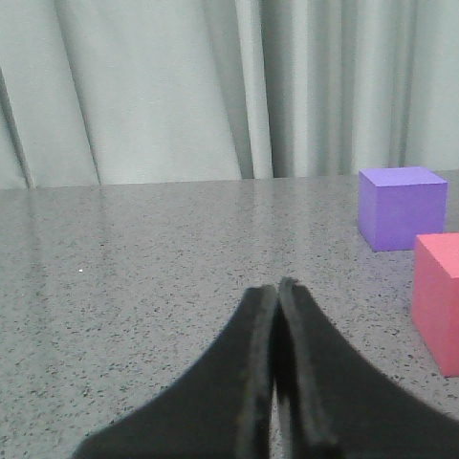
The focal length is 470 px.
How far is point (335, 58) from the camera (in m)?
0.632
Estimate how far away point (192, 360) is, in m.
0.271
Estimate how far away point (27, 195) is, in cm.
61.8
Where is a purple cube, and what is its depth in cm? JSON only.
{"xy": [403, 200], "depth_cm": 39.4}
